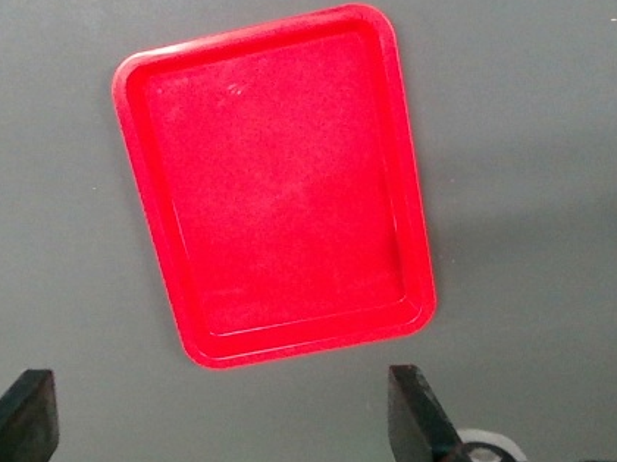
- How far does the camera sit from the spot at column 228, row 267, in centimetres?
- approx. 59.4 centimetres
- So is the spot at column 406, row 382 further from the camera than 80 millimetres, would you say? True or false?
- true
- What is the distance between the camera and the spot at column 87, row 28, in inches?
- approx. 20.1 inches
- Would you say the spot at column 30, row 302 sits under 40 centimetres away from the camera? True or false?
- false
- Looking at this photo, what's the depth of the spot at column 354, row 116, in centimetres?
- approx. 55.1 centimetres
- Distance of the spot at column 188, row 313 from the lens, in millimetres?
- approx. 594 millimetres
